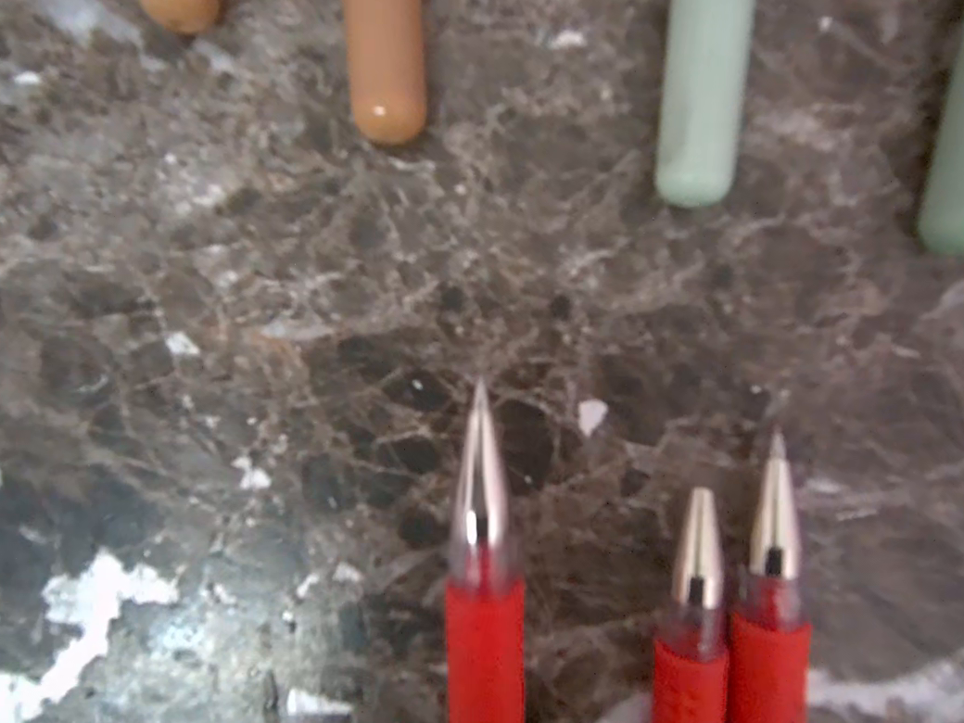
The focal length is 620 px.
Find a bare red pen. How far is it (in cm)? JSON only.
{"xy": [485, 594], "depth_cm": 8.2}
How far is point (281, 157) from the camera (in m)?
0.091
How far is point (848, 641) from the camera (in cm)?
9.8
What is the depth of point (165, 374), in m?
0.094
